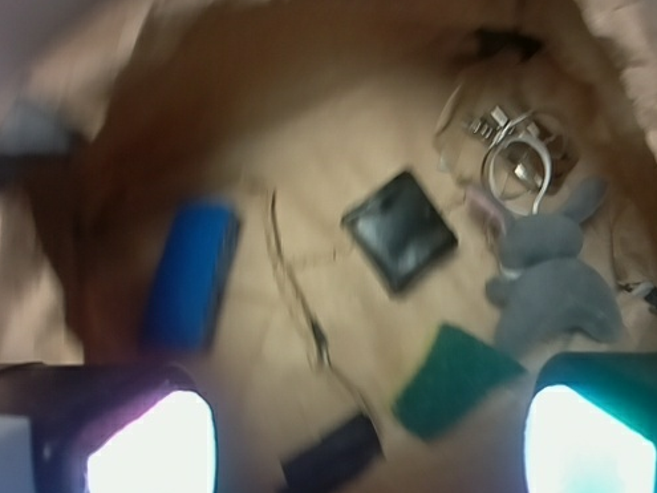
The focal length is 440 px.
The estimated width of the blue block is 0.033 metres.
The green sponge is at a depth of 0.198 metres.
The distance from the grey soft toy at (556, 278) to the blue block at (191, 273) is 0.169 metres.
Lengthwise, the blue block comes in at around 0.076 metres.
